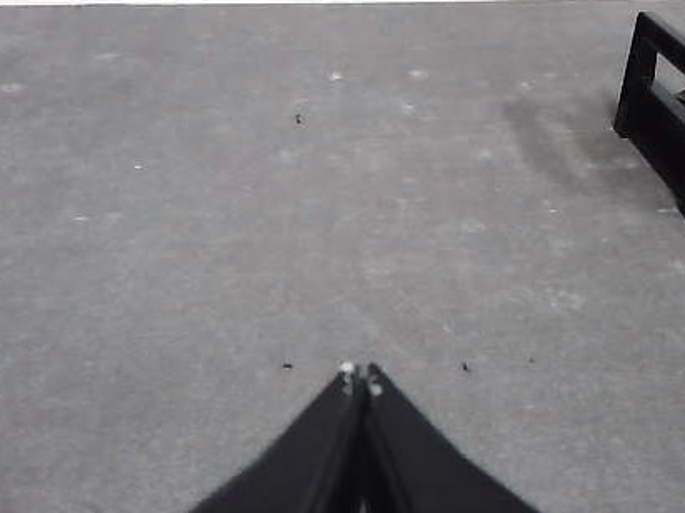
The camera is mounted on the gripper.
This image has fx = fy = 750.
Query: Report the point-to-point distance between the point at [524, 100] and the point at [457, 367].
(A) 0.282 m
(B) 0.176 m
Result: A
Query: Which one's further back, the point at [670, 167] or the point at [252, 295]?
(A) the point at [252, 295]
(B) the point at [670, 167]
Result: B
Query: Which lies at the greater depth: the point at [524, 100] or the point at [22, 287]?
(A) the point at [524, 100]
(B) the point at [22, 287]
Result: A
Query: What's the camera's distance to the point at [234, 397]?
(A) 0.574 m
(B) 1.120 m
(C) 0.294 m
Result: C
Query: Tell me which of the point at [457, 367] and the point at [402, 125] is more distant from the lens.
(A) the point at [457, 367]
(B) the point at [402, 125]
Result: B
